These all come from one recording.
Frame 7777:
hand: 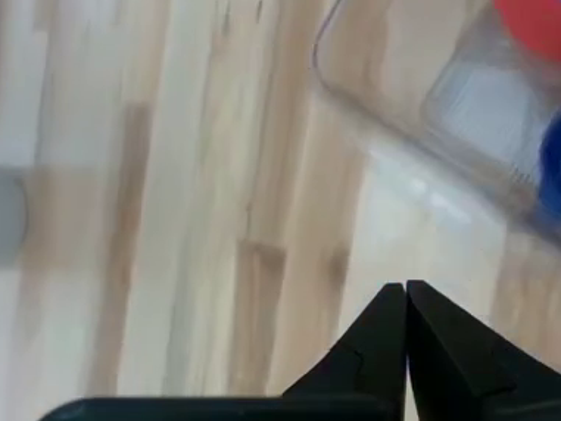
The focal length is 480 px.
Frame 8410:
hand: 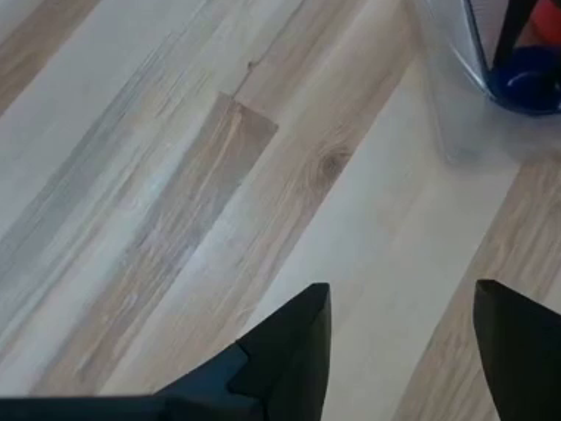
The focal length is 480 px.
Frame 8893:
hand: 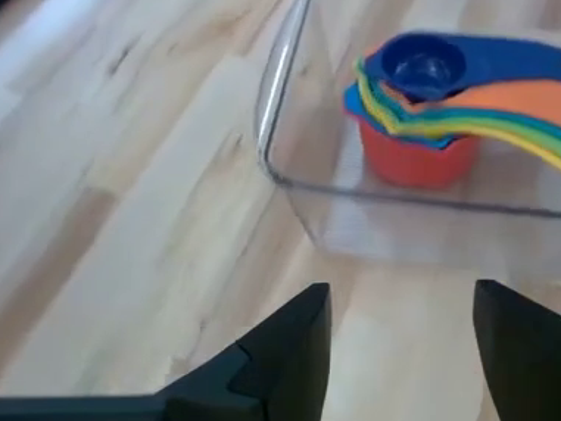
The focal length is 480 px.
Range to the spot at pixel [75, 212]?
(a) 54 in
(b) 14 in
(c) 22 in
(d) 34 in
b
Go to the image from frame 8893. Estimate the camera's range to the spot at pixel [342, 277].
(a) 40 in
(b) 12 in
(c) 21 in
b
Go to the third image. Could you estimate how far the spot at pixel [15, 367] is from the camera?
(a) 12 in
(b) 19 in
a
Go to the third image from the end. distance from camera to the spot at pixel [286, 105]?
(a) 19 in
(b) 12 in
b
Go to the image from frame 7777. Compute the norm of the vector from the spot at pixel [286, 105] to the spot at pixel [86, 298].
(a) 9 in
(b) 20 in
a
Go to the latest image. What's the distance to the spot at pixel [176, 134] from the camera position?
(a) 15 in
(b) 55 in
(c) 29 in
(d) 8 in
a
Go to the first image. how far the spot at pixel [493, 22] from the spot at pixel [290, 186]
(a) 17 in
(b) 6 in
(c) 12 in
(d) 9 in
b
